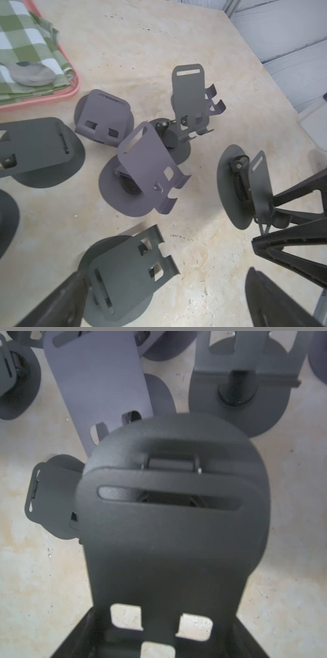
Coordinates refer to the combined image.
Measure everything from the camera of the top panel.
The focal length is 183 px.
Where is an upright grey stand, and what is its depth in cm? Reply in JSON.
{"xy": [188, 97], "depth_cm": 23.1}
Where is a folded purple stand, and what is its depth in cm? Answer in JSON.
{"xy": [103, 119], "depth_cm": 24.3}
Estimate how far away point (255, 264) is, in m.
0.280
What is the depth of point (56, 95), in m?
0.239
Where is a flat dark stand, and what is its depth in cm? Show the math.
Location: (24, 147)
Edge pixels: (25, 120), (26, 186)
Size in the image = sqrt((26 - 25)^2 + (186 - 120)^2) = 66 px
Real size ≈ 6.7 cm
Distance from the camera = focal length * real size / size in the image = 183 * 6.7 / 66 = 18.6 cm
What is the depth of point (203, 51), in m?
0.468
